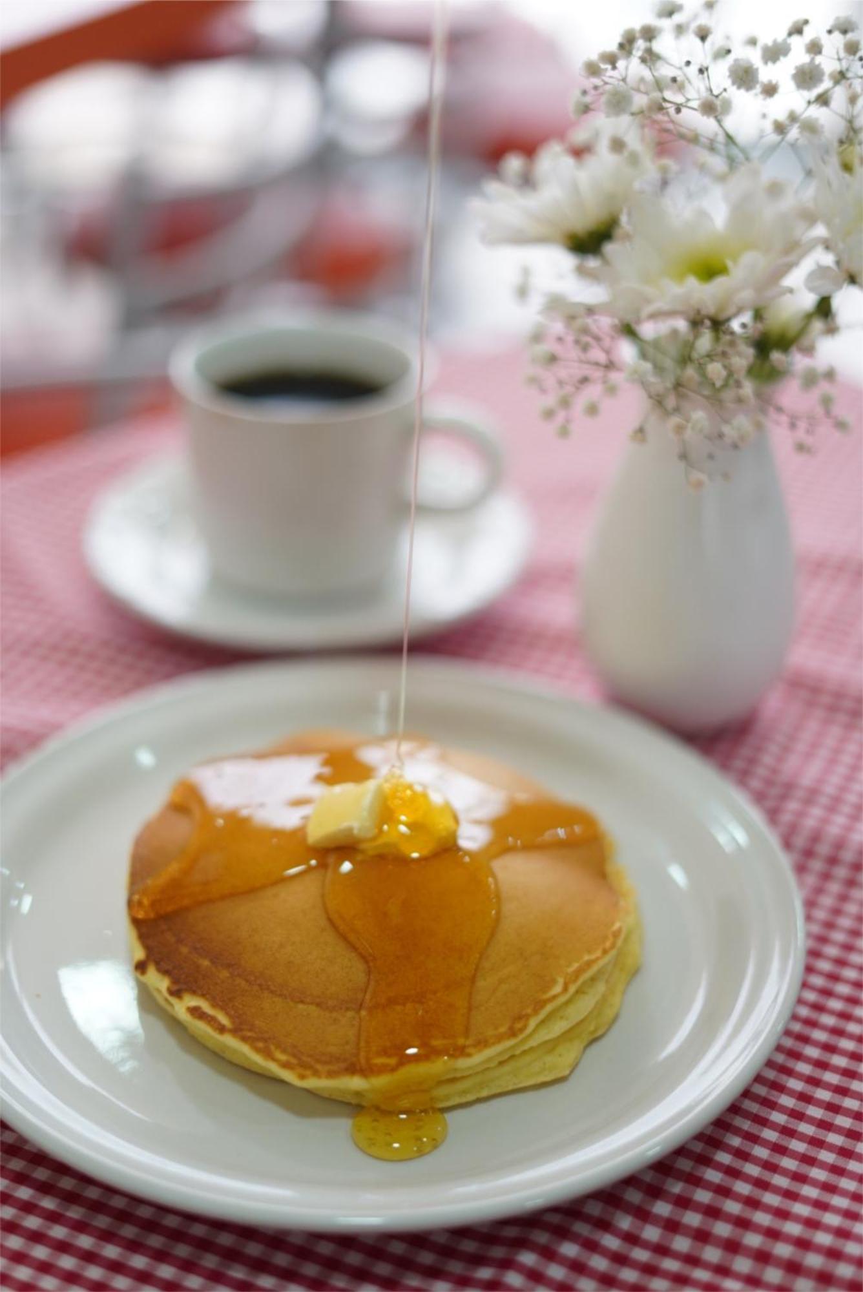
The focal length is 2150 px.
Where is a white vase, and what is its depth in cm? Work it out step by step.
Position in the image: (690, 584)
Opposite edges: (661, 416), (682, 729)
Size in pixels = √((682 − 661)² + (729 − 416)²) = 314 px
Actual size ≈ 9.5 cm
Distance from the camera = focal length × actual size ÷ size in pixels = 2150 × 9.5 ÷ 314 = 65.0 cm
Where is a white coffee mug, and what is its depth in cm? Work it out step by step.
Position in the image: (306, 455)
Opposite edges: (254, 315), (363, 589)
Size in pixels = √((363 − 254)² + (589 − 315)²) = 295 px
Actual size ≈ 9.8 cm
Distance from the camera = focal length × actual size ÷ size in pixels = 2150 × 9.8 ÷ 295 = 71.4 cm
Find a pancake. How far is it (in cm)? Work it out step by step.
Position in the image: (323, 971)
Opposite edges: (137, 956), (637, 948)
Size in pixels = √((637 − 137)² + (956 − 948)²) = 500 px
Actual size ≈ 12.8 cm
Distance from the camera = focal length × actual size ÷ size in pixels = 2150 × 12.8 ÷ 500 = 55.0 cm
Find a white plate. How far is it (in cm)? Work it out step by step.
Position in the image: (227, 615)
Opposite edges: (88, 561), (514, 580)
Size in pixels = √((514 − 88)² + (580 − 561)²) = 426 px
Actual size ≈ 14.6 cm
Distance from the camera = focal length × actual size ÷ size in pixels = 2150 × 14.6 ÷ 426 = 73.7 cm
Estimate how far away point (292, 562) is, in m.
0.715
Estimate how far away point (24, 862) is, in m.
0.603
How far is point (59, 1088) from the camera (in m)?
0.535
